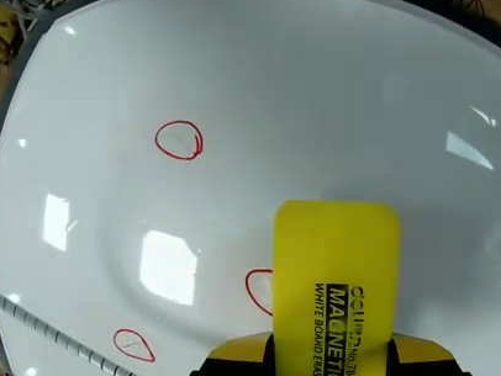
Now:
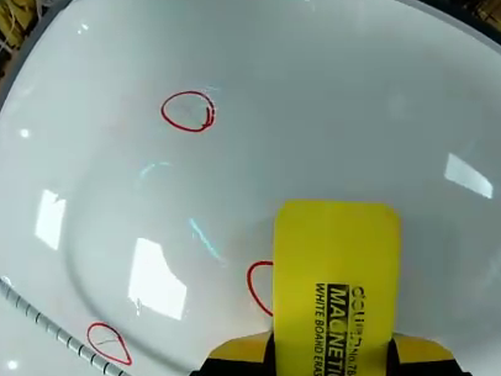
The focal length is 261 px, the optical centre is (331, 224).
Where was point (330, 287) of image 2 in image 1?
moved
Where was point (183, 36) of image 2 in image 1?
[164, 62]
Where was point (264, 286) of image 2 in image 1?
[262, 288]
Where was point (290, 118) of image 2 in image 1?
[269, 141]
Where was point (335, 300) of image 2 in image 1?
moved
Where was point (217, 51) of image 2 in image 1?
[198, 77]
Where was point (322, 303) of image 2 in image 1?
moved
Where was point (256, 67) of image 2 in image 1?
[235, 92]
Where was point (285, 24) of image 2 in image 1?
[259, 42]
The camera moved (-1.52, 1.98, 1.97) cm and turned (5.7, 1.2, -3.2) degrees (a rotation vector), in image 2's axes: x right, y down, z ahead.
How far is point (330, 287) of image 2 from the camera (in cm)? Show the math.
Match in image 1: it moved, so can't triangulate
Depth by eye ~ 9.0 cm
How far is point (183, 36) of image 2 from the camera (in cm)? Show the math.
Match in image 1: (164, 62)
Lens distortion: too large to triangulate
Depth by eye ~ 12.3 cm
